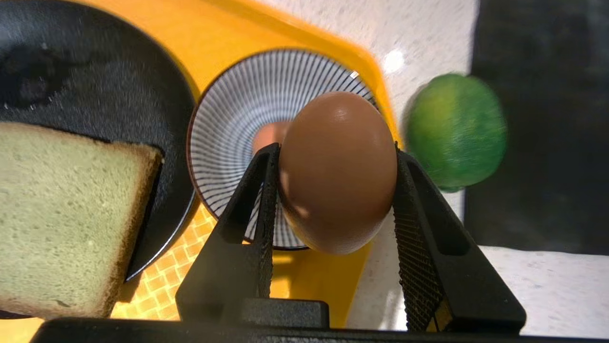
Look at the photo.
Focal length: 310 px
1. What distance separates the lime seen at (455,129) from the camera?
8.1 in
2. What is the Euclidean distance between point (139,62) and the lime seen at (455,129)?
8.7 in
3. Point (139,62) closer than point (197,179)? (yes/no)
no
4. Depth estimate for point (521,65), please.
11.3 in
5. What distance separates point (131,209) from the camera?
7.2 in
6. From where this photo was taken, how far away is point (485,272)?
2.9 in
7. How far back from the lens is point (295,33)?
9.4 in
